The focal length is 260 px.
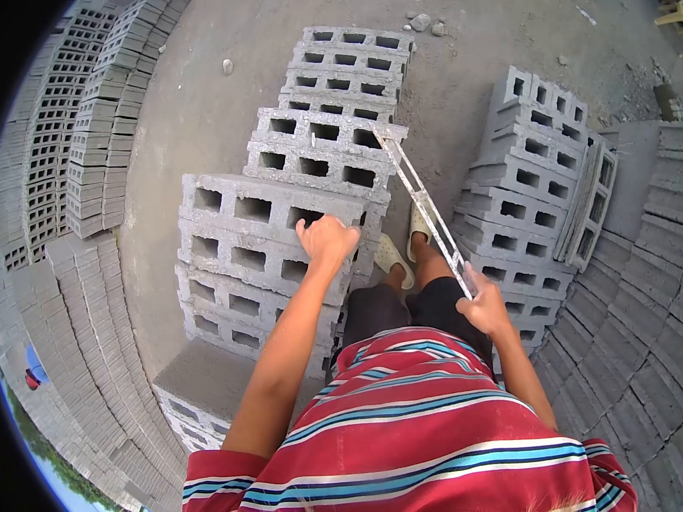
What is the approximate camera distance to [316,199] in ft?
1.455

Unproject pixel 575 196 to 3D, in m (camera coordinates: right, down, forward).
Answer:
(0.695, -0.193, 0.544)

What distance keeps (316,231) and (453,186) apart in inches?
32.68

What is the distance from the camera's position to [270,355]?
0.285m

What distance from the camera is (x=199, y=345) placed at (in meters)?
0.588

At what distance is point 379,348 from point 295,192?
0.297 metres

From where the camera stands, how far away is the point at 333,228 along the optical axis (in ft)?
1.355

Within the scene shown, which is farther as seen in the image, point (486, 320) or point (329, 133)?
point (329, 133)

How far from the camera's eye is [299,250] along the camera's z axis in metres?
0.480

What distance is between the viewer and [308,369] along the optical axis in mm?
569

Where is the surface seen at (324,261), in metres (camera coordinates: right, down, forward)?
(-0.025, 0.008, 0.383)

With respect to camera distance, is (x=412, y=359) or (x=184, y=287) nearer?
(x=412, y=359)

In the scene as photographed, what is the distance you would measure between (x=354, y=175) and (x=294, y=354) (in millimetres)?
638

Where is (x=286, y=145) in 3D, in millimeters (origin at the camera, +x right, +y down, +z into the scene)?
(-151, -284, 630)

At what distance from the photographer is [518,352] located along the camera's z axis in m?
0.299

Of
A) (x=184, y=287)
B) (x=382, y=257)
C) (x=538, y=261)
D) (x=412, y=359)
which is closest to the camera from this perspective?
(x=412, y=359)

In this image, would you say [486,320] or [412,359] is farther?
[486,320]

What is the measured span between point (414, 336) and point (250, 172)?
1.908 feet

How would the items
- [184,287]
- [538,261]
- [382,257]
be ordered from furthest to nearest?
[382,257], [538,261], [184,287]

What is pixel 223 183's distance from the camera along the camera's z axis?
1.537 feet

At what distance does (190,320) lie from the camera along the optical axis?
593 mm

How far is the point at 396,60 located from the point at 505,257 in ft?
2.391

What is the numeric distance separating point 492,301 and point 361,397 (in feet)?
0.813
